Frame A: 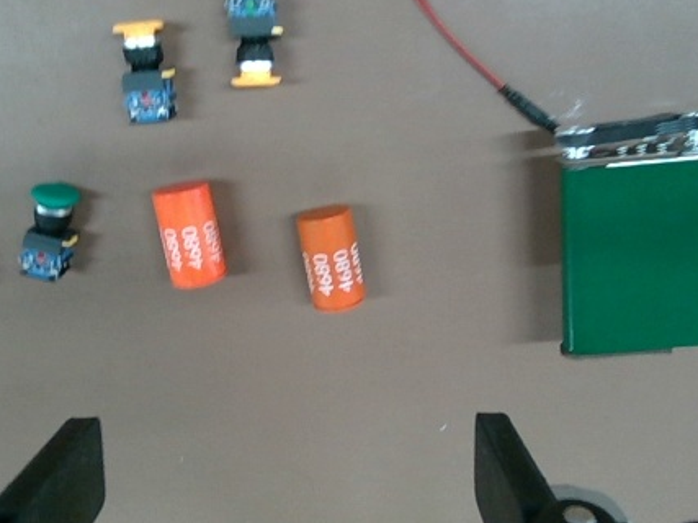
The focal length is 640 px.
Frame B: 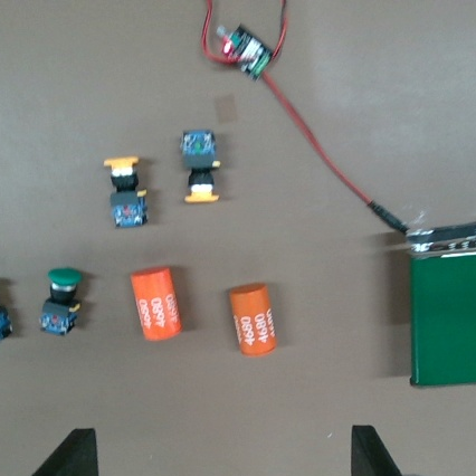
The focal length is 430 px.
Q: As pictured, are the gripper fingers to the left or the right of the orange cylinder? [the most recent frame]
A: Right.
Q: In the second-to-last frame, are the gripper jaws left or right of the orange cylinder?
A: Right.
